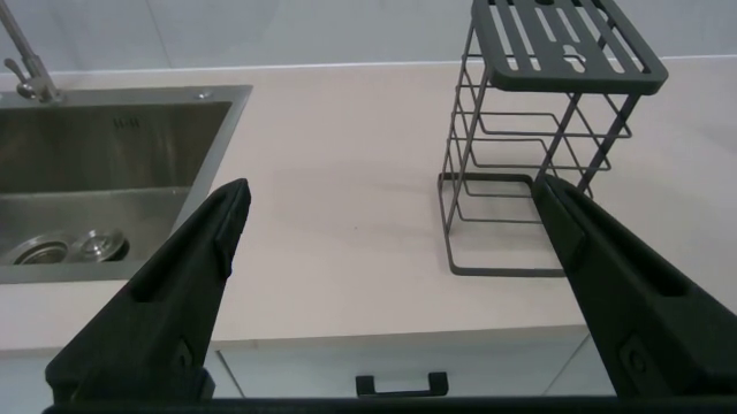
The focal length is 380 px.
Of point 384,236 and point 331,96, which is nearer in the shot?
point 384,236

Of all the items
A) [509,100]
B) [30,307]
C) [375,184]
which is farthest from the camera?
[509,100]

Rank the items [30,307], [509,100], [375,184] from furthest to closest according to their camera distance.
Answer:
[509,100], [375,184], [30,307]

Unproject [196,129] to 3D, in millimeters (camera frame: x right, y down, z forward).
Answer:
(-293, -140, 643)

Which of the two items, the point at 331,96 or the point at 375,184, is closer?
the point at 375,184

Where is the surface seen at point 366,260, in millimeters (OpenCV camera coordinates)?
(-1, 50, 381)

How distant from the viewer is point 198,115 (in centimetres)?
63.1

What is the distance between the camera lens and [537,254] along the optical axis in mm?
385

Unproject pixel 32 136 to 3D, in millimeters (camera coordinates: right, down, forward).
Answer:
(-573, -128, 641)

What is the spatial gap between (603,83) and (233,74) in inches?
25.46

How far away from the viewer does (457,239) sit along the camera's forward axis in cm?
39.8

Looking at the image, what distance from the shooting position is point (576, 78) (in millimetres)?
240

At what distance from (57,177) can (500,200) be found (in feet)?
2.508

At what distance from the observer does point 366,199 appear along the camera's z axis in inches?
17.61

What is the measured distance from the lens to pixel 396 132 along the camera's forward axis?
55.6 centimetres

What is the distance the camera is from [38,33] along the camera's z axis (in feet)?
2.221

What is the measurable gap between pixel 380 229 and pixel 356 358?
0.441 feet

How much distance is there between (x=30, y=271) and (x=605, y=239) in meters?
0.482

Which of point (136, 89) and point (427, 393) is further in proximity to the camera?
point (136, 89)

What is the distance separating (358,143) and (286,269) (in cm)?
23.6

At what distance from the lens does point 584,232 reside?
10.1 cm

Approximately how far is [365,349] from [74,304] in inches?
10.63

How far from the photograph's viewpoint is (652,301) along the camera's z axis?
0.077m
